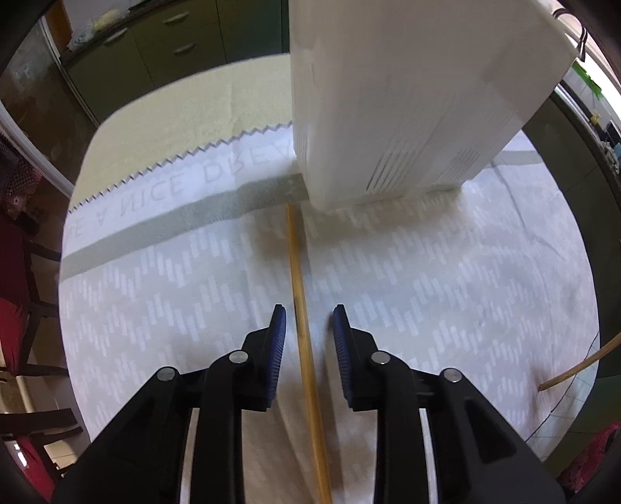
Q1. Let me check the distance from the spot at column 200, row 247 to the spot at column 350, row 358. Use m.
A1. about 0.112 meters

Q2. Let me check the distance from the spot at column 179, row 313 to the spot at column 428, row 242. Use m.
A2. about 0.167 meters

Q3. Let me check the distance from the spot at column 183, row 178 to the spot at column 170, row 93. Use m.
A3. about 0.158 meters

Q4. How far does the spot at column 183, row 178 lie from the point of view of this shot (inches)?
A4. about 6.2 inches

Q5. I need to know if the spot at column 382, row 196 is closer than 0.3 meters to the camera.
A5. yes

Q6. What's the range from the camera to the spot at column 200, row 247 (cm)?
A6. about 14.2 centimeters

